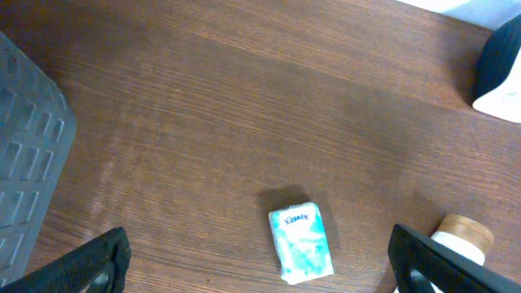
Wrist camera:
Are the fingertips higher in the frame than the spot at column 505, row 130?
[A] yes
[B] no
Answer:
B
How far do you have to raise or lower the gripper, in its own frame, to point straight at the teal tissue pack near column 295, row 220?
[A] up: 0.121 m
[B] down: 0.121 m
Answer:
B
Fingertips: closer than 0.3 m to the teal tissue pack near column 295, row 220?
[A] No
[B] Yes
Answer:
B
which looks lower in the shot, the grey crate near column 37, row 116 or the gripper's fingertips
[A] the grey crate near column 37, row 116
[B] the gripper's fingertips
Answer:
B
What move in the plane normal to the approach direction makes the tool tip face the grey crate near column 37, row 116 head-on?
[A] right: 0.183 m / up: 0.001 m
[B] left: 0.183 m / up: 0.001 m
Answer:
B
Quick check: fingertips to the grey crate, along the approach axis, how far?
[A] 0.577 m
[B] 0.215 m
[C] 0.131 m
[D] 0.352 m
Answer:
C
